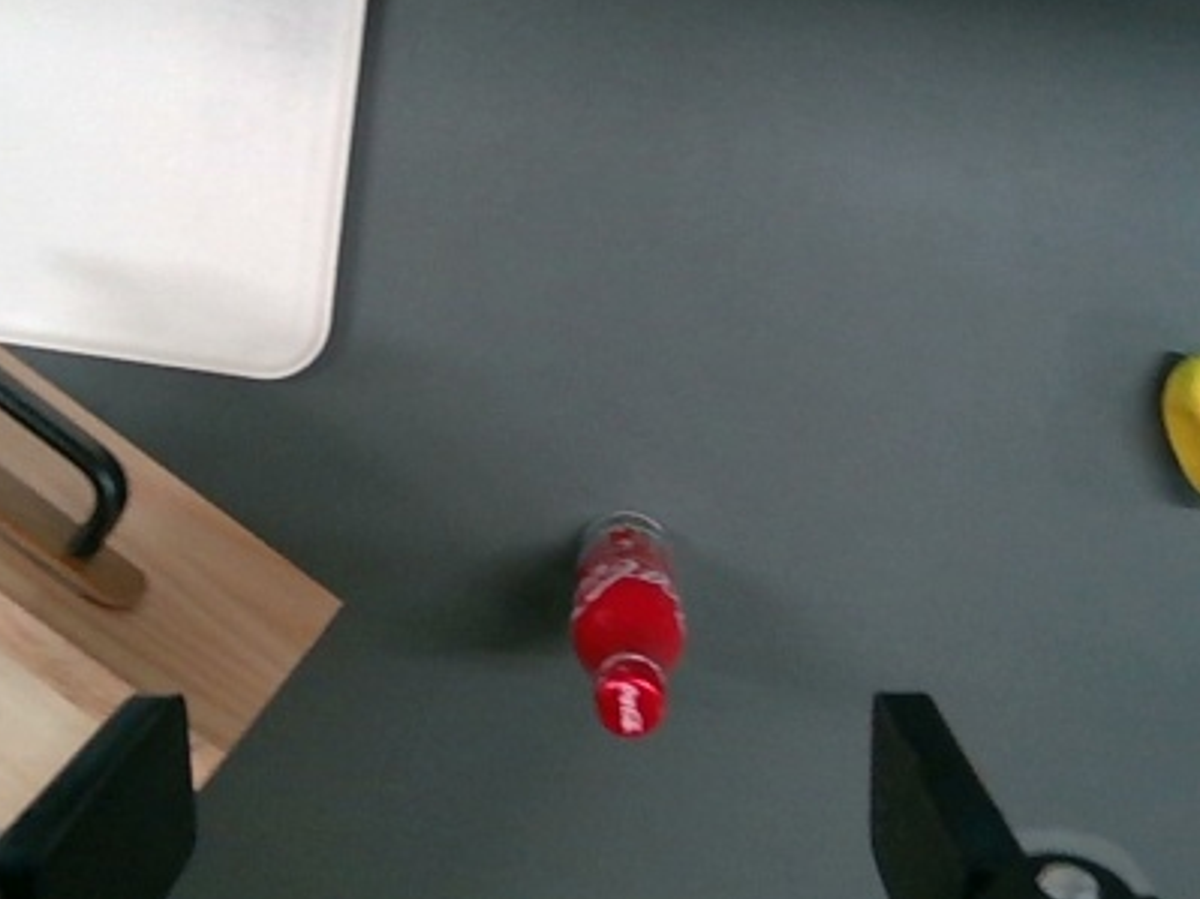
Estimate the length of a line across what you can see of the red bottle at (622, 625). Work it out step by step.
True span ≈ 5.0 cm
Edge pixels: (572, 625), (684, 625)
Apparent span = 684 - 572 = 112 px
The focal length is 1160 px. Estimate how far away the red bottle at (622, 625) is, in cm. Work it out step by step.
Distance = focal length * true span / apparent span = 1160 * 5.0 / 112 = 51.8 cm
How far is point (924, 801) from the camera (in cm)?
11.2
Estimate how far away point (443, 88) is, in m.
0.62
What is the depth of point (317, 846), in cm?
67.0
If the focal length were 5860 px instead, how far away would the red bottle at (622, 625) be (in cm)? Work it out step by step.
Distance = focal length * true span / apparent span = 5860 * 5.0 / 112 = 261.6 cm
